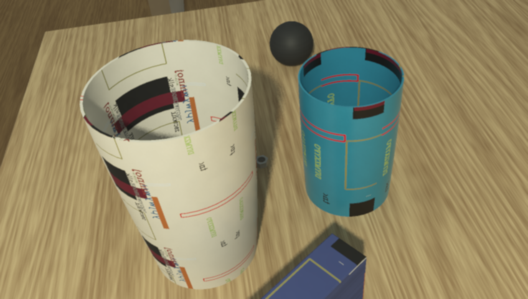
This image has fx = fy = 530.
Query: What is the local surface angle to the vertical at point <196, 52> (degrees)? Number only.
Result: 2
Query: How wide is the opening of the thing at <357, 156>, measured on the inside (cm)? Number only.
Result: 6.4
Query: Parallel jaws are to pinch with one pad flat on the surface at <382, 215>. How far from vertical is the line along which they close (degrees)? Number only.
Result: 0
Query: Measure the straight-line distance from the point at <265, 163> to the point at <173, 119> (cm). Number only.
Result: 10.1
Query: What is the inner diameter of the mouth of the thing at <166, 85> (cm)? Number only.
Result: 8.7
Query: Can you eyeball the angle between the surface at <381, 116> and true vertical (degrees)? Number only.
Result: 0
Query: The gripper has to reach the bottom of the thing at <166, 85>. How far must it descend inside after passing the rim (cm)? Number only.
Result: 13.4
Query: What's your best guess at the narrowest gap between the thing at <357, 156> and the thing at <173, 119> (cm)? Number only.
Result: 3.8
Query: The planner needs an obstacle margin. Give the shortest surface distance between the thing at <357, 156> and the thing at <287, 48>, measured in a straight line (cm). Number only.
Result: 12.1
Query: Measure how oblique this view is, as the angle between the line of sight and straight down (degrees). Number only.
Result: 48
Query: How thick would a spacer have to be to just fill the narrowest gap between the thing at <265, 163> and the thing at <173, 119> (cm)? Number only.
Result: 4.6
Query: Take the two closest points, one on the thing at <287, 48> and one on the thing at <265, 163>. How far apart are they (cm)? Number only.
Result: 12.0
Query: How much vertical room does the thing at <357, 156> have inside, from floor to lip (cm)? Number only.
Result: 9.7
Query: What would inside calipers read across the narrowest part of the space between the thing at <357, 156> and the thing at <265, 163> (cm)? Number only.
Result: 3.4
